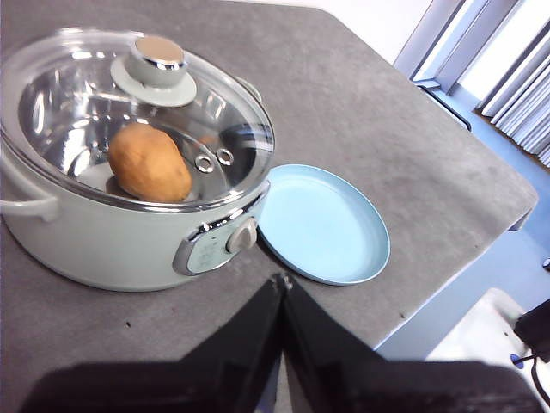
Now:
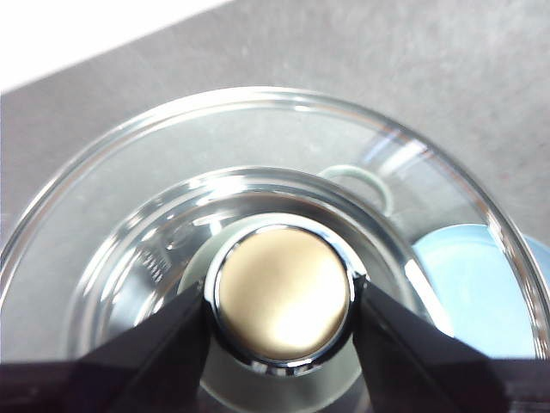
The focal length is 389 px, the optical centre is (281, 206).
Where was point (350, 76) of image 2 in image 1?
[256, 71]
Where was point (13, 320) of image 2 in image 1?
out of view
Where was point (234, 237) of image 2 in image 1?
moved
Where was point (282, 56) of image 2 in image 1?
[207, 42]
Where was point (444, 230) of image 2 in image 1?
[298, 168]
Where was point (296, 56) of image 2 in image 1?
[218, 45]
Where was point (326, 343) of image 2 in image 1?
moved
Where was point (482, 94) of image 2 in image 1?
[346, 112]
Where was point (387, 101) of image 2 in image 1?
[279, 94]
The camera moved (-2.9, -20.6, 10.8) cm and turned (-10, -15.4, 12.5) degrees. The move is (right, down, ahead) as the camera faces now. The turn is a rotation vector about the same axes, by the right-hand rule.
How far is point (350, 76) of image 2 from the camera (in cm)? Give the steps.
In image 1: (256, 71)
Lens distortion: small
Corrected for the turn = (256, 71) rotated by (10, 15.4, -12.5) degrees = (324, -15)
Parallax in y = -15 - 76 = -91 px
Pixels from centre = -15 - 206 = -221 px
Depth = (focal length * move down - pixels from centre * move ahead) / parallax = (389 * (-20.6) - (-221) * 10.8) / (-91) = (-8013.4 - (-2386.8)) / (-91) = -5626.6 / (-91) = 61.8 cm
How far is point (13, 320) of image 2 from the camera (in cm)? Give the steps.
In image 1: out of view, so can't triangulate
Depth: about 39.5 cm
